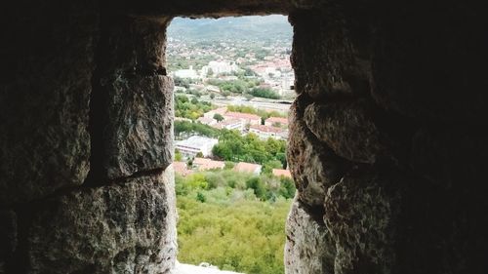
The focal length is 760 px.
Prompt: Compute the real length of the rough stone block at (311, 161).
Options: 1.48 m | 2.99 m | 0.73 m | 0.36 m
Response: 0.36 m

